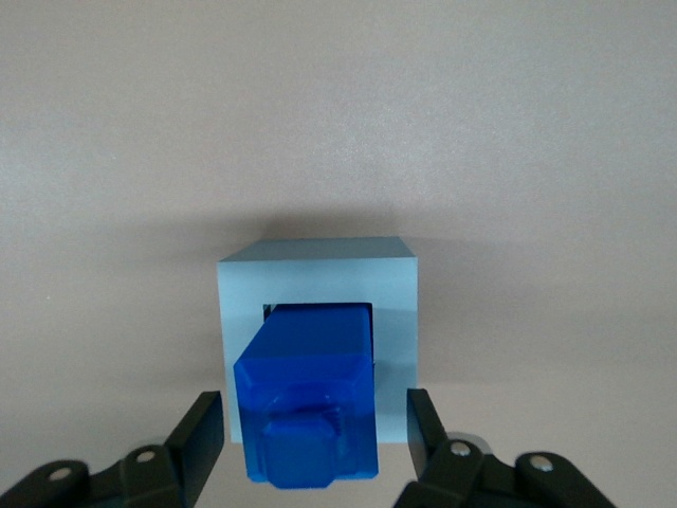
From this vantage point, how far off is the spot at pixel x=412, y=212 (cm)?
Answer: That's 25.7 centimetres.
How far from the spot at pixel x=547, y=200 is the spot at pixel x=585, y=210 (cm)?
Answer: Close to 2.5 centimetres.
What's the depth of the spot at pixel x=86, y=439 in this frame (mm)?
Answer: Looks like 290 millimetres.
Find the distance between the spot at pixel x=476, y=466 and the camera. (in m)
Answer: 0.094 metres, roughly.
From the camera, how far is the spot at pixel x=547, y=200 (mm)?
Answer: Somewhere near 253 millimetres.
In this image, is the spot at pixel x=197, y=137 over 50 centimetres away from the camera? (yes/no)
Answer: No
